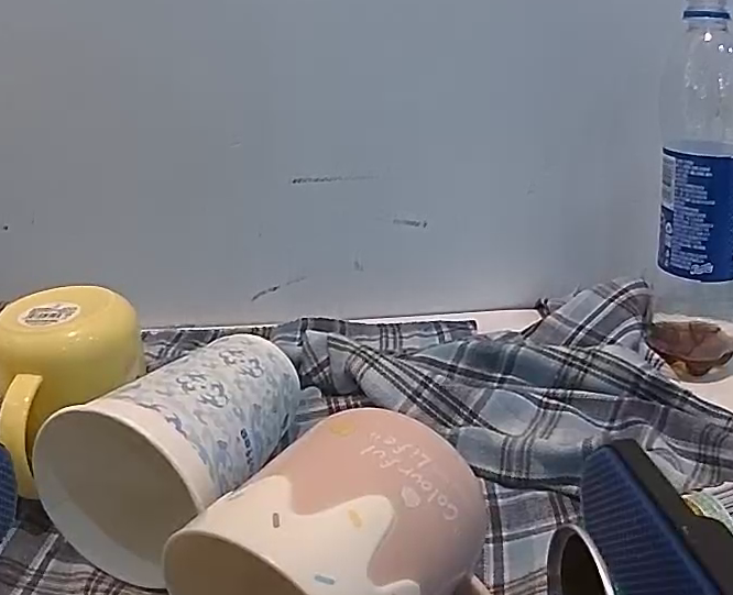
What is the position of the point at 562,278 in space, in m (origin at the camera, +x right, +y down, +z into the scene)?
(0.160, -0.013, 0.534)

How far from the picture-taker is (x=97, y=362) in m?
0.312

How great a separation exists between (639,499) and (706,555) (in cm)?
1.7

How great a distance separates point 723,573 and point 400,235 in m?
0.450

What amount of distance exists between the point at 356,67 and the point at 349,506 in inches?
13.87

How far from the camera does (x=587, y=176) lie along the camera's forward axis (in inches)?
19.86

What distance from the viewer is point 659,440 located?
1.012ft

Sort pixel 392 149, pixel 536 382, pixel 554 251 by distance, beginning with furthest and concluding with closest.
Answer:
pixel 554 251 > pixel 392 149 > pixel 536 382

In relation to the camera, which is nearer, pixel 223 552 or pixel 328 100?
pixel 223 552

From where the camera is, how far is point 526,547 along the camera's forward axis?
0.284m

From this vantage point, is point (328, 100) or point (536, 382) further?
point (328, 100)

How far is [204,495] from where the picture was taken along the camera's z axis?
0.245 meters

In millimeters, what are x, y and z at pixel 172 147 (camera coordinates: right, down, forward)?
(-144, -111, 482)

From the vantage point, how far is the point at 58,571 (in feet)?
0.890

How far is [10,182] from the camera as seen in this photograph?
48.3 centimetres

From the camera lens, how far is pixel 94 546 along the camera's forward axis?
274mm

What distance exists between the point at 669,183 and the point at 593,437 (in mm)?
176

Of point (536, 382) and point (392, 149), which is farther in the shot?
point (392, 149)

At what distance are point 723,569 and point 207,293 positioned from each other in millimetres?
484

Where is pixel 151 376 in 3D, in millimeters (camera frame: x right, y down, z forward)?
(-95, 36, 291)

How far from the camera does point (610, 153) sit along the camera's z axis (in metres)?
0.498

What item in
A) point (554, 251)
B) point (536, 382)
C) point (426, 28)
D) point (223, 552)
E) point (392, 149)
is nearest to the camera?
point (223, 552)

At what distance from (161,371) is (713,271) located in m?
0.324
